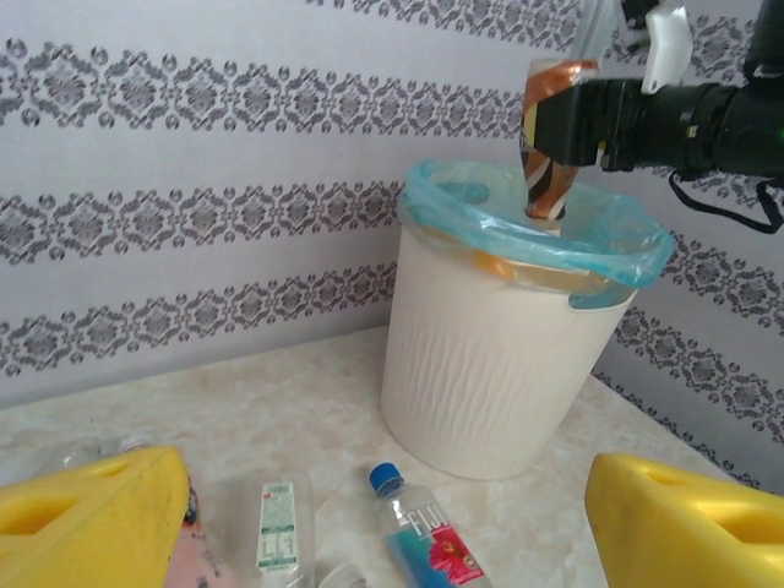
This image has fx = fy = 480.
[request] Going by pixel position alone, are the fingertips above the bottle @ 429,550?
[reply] Yes.
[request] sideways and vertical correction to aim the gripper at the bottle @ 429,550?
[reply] About 3.6cm right and 29.7cm down.
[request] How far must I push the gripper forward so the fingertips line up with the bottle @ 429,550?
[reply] About 20.1cm along the axis.
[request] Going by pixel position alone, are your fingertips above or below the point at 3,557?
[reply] The fingertips appear above the point at 3,557 in the photo.
